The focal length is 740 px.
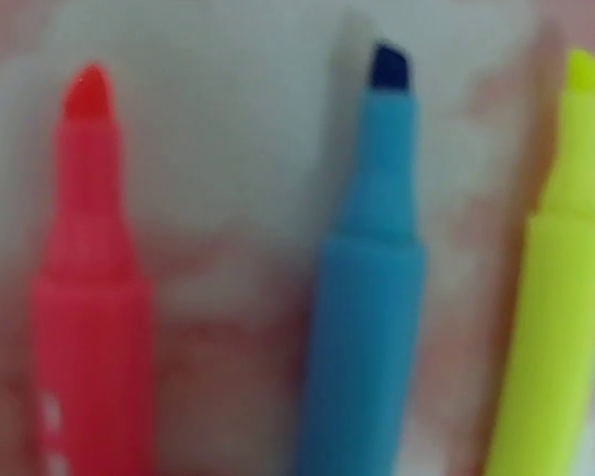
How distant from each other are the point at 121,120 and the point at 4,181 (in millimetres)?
17

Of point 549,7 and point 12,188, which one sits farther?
point 549,7

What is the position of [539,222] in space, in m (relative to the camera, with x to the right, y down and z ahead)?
(0.037, -0.002, 0.107)

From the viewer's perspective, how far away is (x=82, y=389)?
8.2 centimetres

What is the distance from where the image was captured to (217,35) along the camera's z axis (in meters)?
0.095

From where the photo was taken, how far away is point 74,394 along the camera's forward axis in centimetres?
8.2

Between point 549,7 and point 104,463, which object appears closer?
point 104,463

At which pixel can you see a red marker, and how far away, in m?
[90,359], 0.082 m

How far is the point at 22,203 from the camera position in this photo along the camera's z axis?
0.089 metres

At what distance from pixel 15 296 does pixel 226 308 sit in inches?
1.12

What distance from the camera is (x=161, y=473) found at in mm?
100

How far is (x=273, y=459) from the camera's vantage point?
0.346 feet

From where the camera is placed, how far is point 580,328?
104 mm

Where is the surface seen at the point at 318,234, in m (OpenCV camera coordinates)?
(0.003, -0.001, 0.102)

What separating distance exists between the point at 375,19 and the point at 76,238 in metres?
0.052

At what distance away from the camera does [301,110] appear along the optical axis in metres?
0.100

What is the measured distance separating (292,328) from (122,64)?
4.3cm
